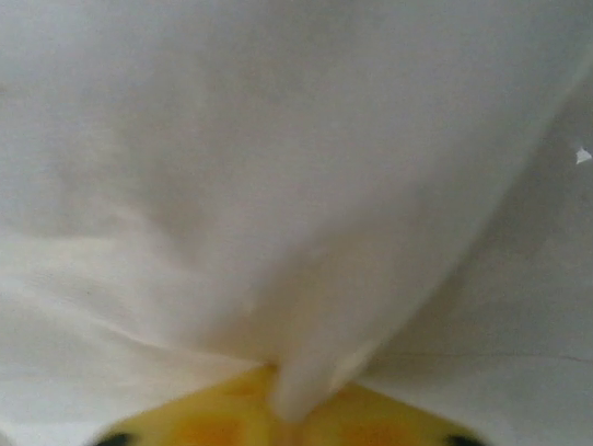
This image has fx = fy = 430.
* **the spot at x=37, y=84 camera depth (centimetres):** 7.0
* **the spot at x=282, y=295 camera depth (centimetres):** 8.1
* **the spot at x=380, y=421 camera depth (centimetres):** 7.0
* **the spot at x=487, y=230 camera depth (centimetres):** 6.7
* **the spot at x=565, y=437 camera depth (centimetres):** 8.6
